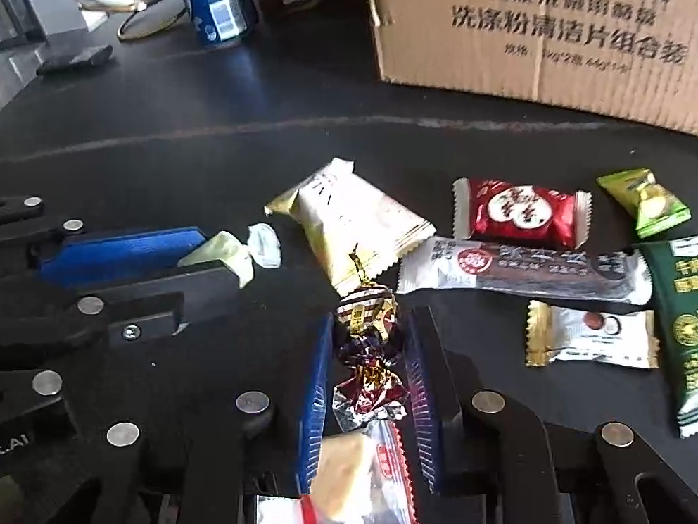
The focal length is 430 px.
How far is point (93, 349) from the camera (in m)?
0.08
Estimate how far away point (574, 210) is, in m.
0.18
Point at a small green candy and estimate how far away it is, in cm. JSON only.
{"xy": [643, 201], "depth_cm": 17.6}
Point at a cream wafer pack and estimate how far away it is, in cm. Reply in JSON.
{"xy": [354, 220], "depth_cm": 17.9}
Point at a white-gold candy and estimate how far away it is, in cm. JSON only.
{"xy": [589, 336], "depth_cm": 14.4}
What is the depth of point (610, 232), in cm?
18.3
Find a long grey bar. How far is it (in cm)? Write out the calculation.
Pixel: (523, 267)
Opposite edges: (523, 297), (526, 247)
Size in the image = √((526 − 523)² + (297 − 247)²) = 50 px
True size ≈ 2.0 cm
Depth = focal length × true size / size in the image = 430 × 2.0 / 50 = 17.2 cm
